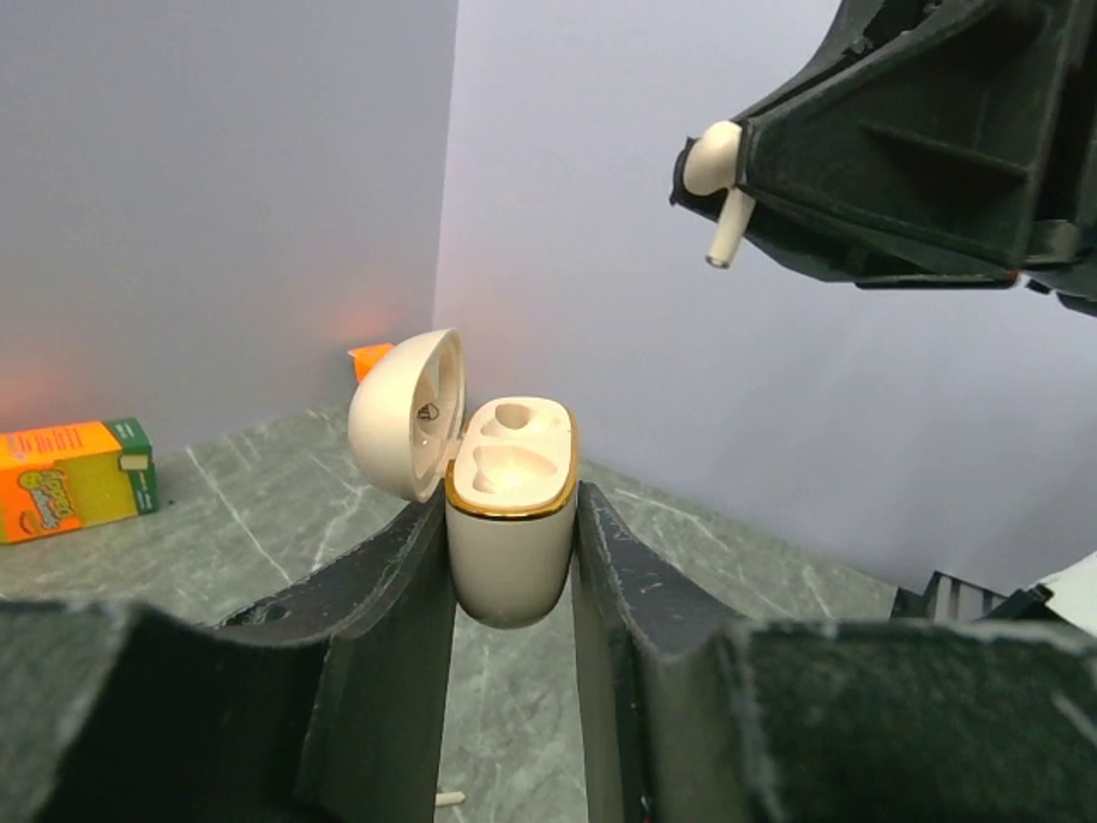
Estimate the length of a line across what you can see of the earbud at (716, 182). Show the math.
Actual span ≈ 3.0 cm
Endpoints: (706, 129), (731, 259)
Span in pixels = √((731 − 706)² + (259 − 129)²) = 132 px
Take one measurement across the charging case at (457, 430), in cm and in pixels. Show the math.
Actual span ≈ 5.2 cm
Endpoints: (395, 346), (565, 577)
Span in pixels = √((565 − 395)² + (577 − 346)²) = 287 px
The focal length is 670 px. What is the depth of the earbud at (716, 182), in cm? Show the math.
Depth = focal length × actual span / span in pixels = 670 × 3.0 / 132 = 15.2 cm
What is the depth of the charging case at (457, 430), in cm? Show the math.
Depth = focal length × actual span / span in pixels = 670 × 5.2 / 287 = 12.1 cm
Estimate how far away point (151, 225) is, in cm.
63.4
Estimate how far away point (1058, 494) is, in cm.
62.6
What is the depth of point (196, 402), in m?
0.740
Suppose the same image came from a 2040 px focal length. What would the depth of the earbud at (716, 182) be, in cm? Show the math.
Depth = focal length × actual span / span in pixels = 2040 × 3.0 / 132 = 46.4 cm
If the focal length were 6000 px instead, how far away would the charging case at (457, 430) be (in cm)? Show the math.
Depth = focal length × actual span / span in pixels = 6000 × 5.2 / 287 = 108.7 cm
